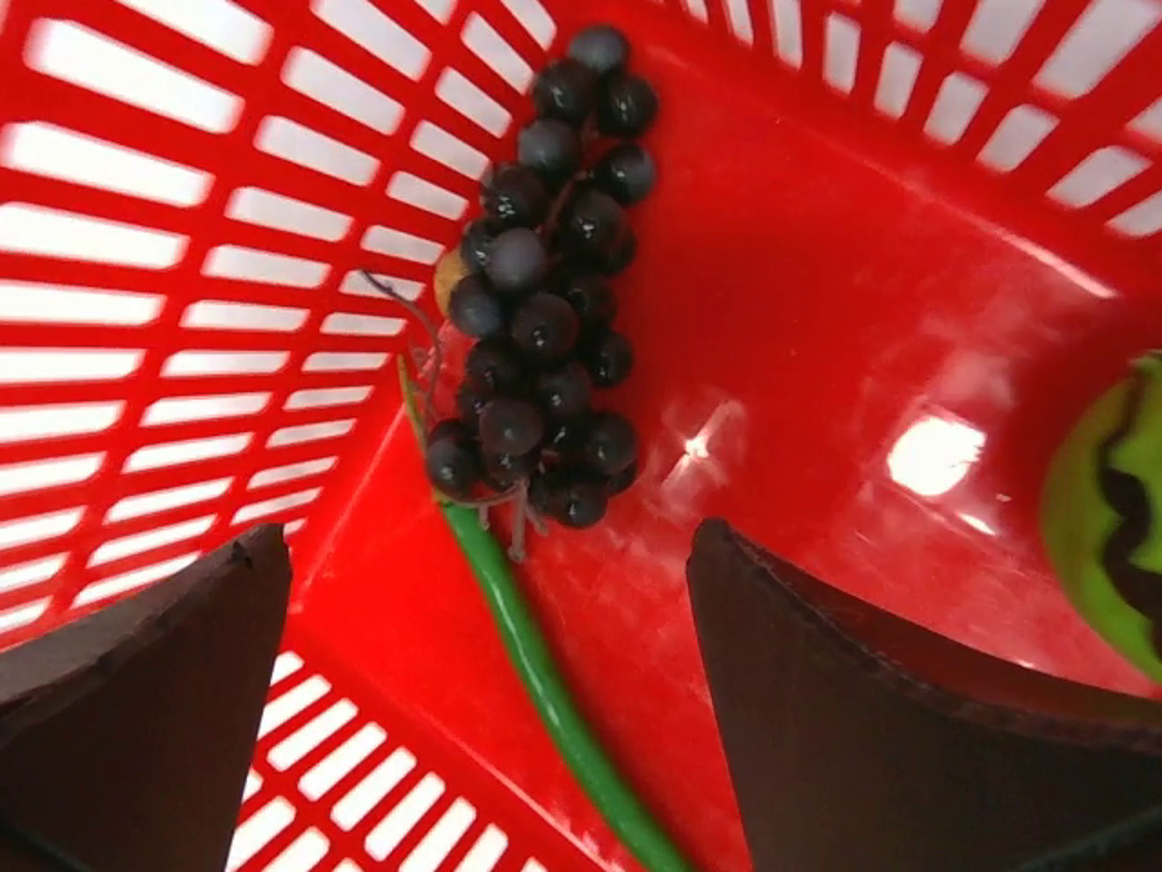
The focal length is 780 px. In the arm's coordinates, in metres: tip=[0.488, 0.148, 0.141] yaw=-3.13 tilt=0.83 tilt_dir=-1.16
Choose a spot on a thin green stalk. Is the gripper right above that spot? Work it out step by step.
Thin green stalk: at (541, 673)
Where the gripper would land: (598, 462)
Gap right in the picture ≈ -0.024 m
Gap up in the picture ≈ -0.077 m
Picture right, in the arm's axes = (cos(yaw), sin(yaw)) = (cos(-3.13), sin(-3.13)) = (-1.000, -0.012)
Picture up, in the arm's axes = (-sin(yaw), cos(yaw)) = (0.012, -1.000)
Move = gap right × picture right + gap up × picture up = -0.024 × (-1.000, -0.012) + (-0.077) × (0.012, -1.000) = (0.023, 0.077) m
Goal = tip + move = (0.488, 0.148) + (0.023, 0.077) = (0.511, 0.225) m
Distance to move = √(0.023² + 0.077²) = 0.080 m
Lined up (within 0.02 m)? 0.080 ≥ 0.02, so no
